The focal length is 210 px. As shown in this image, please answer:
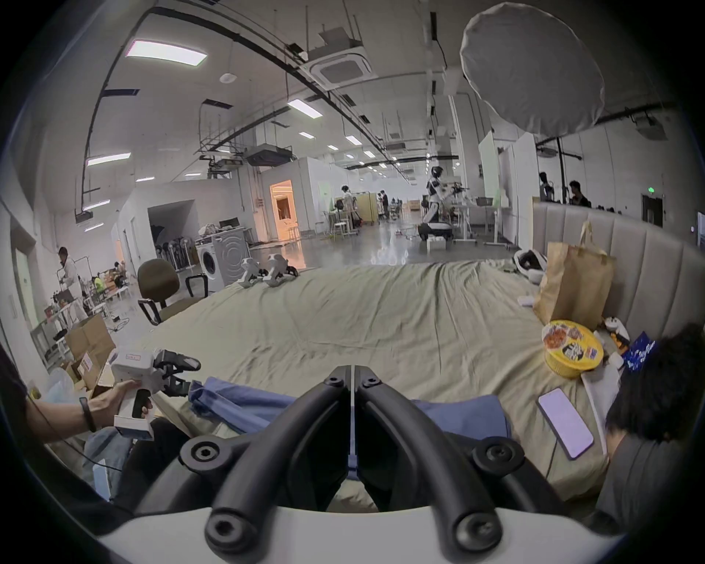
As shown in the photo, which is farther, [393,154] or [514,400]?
[393,154]

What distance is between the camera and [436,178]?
12.746 feet

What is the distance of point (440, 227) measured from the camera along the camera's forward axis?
3875 mm

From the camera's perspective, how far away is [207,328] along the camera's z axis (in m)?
0.727

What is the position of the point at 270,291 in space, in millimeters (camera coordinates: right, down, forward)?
(-438, 49, 1065)

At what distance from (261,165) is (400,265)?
25.090 feet

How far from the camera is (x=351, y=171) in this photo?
7104mm

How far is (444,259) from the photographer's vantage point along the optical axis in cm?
286.1

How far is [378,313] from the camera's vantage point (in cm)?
70.4

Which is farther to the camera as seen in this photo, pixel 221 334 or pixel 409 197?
pixel 409 197

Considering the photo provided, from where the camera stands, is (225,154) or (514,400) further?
(225,154)

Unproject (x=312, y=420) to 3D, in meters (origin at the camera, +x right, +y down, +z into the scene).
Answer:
(-0.015, 0.050, 0.064)

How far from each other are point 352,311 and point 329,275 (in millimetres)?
476

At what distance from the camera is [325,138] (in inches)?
260.89

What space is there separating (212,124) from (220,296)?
8023mm

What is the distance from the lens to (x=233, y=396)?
1.195 feet

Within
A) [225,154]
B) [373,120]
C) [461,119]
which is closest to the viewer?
[461,119]

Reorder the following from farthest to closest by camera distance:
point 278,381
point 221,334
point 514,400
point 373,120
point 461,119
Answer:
point 373,120 → point 461,119 → point 221,334 → point 278,381 → point 514,400

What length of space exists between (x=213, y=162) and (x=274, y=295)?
7787 millimetres

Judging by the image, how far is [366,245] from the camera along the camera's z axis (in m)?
4.596

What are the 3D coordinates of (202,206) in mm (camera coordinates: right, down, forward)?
(-5183, -2632, 5681)

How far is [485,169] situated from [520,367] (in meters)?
4.650

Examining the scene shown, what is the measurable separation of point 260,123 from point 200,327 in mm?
6046
